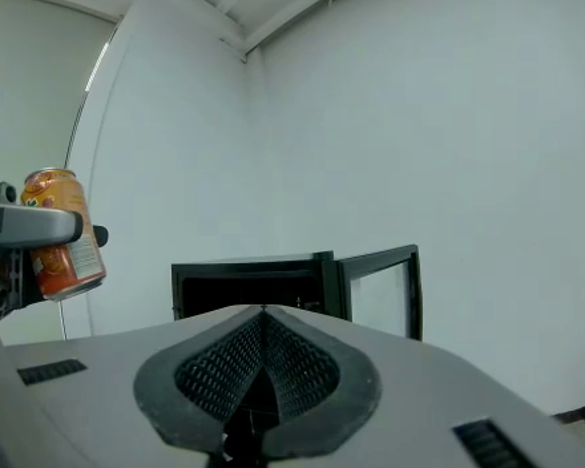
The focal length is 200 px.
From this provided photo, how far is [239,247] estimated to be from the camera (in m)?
1.114

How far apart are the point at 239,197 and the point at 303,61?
3.421ft

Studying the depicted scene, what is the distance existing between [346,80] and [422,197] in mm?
780

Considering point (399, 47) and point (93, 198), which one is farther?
point (399, 47)

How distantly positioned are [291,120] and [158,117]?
0.795 meters

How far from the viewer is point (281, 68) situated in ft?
3.905

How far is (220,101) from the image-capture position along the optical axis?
1.083 metres

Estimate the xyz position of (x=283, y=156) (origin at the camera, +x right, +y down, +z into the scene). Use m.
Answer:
(-0.047, -0.490, 1.207)

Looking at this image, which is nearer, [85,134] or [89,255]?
[89,255]

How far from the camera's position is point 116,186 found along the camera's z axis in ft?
1.960

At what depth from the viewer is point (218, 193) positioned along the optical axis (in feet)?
3.371

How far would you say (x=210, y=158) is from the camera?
998 millimetres

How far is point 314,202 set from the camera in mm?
1119

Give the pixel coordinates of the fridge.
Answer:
[251,281]

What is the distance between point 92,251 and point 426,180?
108.6cm

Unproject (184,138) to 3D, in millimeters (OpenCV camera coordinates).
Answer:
(-551, -486, 864)

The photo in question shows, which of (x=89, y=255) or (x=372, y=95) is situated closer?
(x=89, y=255)

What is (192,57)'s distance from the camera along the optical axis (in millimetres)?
903

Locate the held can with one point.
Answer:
(73, 265)
